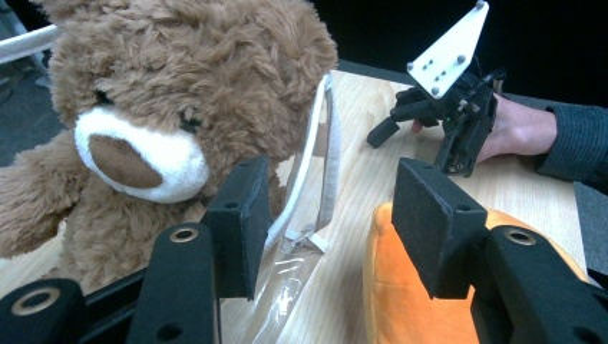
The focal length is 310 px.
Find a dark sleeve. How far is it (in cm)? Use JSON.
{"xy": [575, 161], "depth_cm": 32.1}
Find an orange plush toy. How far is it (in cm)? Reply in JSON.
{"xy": [407, 318], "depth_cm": 18.6}
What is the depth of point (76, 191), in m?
0.19
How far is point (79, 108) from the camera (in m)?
0.14
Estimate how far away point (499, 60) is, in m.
1.22
